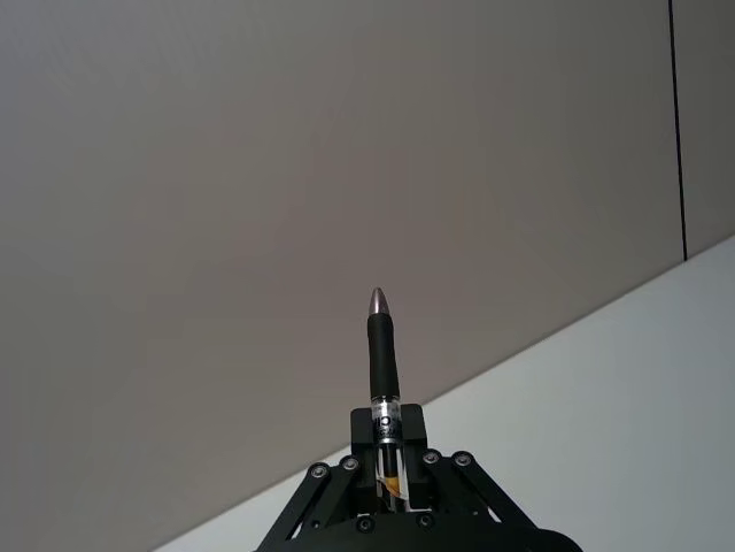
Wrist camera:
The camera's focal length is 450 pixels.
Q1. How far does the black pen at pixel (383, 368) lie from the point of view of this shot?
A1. 182 mm.

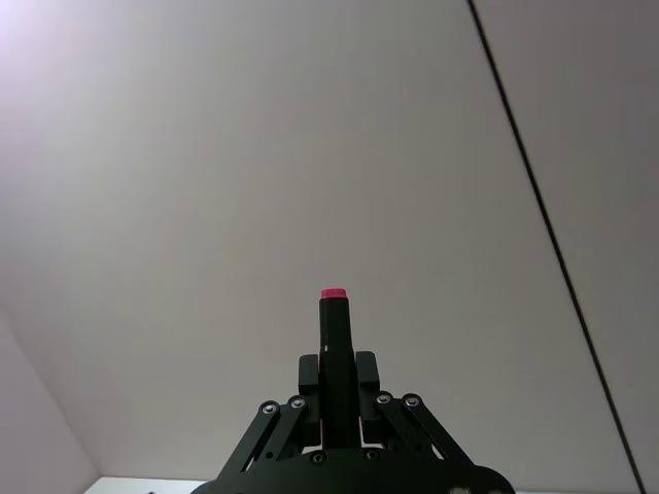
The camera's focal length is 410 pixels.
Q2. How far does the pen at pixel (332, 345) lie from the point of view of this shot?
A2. 164 mm.

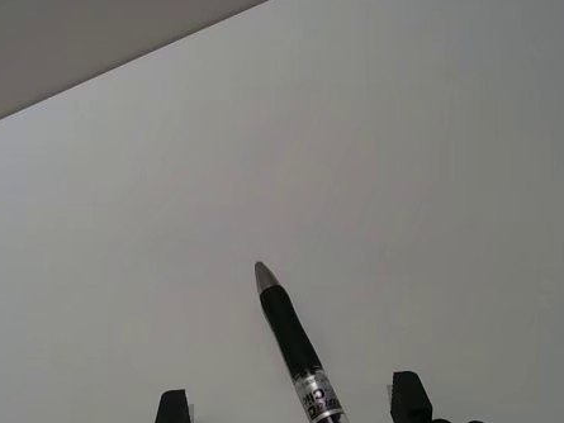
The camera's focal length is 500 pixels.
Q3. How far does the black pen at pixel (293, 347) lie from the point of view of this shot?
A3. 196 mm.

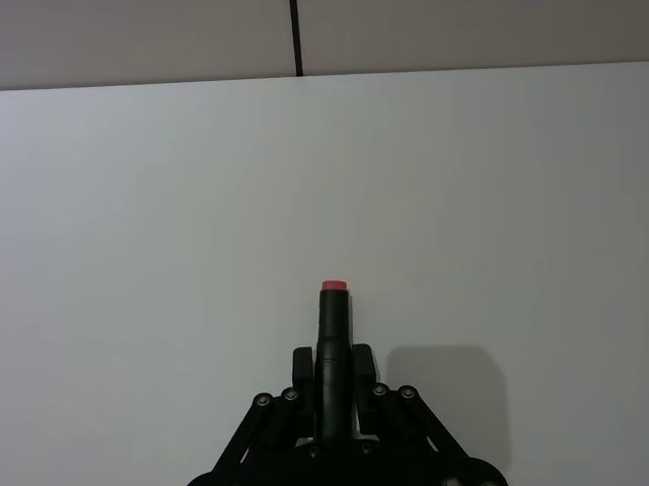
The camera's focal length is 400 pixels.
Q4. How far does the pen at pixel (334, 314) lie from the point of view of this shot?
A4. 169 mm.

